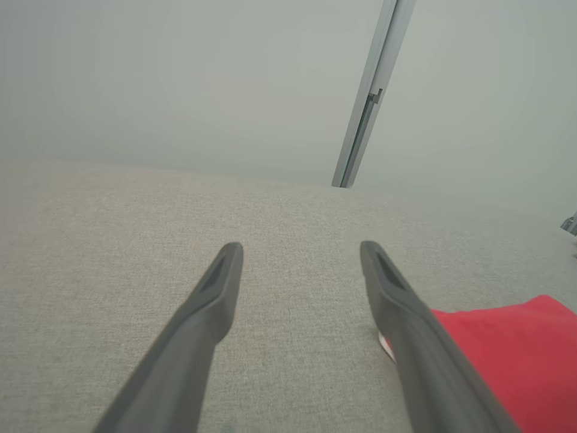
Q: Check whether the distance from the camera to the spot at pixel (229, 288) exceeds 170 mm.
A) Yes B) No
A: B)
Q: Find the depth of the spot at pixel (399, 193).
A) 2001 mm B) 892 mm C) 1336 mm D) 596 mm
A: B)
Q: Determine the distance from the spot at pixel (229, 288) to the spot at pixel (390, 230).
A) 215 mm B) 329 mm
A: B)
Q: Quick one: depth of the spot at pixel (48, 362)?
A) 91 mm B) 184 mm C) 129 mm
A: B)
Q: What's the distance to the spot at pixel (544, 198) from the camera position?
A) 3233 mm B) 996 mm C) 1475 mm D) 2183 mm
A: B)
